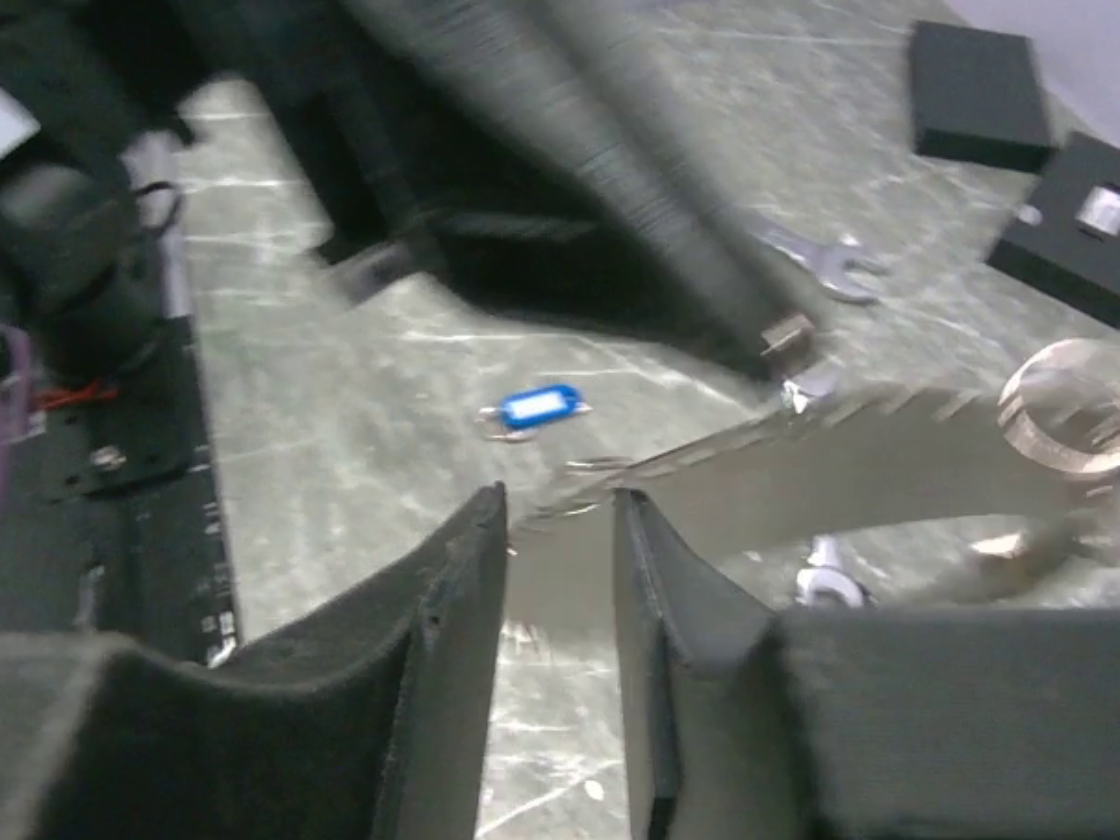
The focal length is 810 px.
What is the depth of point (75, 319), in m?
0.411
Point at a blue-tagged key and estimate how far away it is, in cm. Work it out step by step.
Pixel: (531, 408)
Opposite edges: (487, 431), (578, 389)
Size in the image = √((578 - 487)² + (431 - 389)²) = 100 px
Physical size ≈ 5.8 cm
Depth = focal length × physical size / size in the image = 810 × 5.8 / 100 = 47.0 cm
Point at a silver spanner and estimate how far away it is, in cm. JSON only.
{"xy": [831, 260], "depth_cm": 54.6}
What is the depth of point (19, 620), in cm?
38.0
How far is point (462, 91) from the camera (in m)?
0.128
